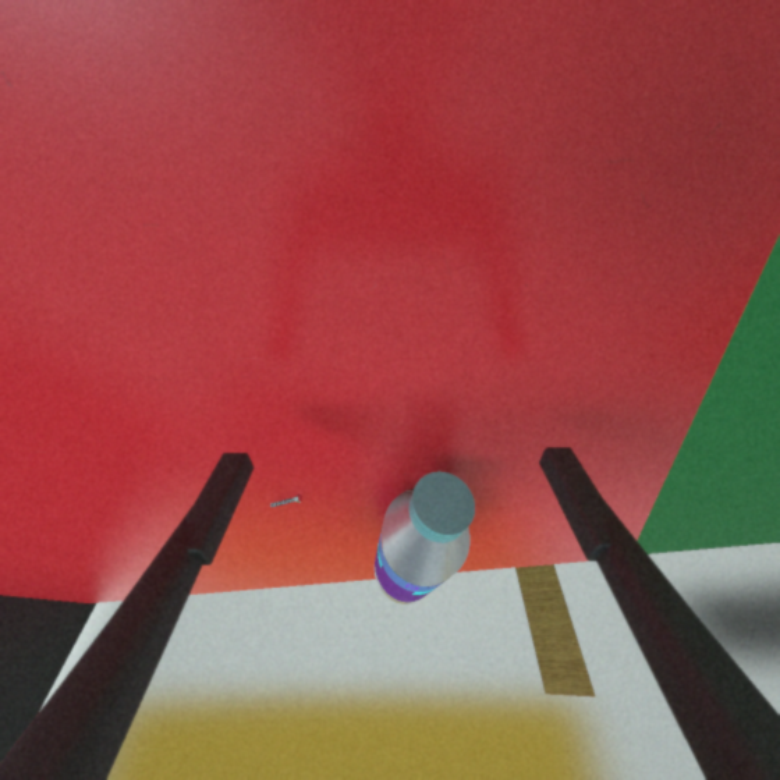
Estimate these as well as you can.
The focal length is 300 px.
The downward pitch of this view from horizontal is 41°.
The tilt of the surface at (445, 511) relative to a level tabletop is 90°.
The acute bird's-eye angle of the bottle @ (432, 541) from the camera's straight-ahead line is 5°.
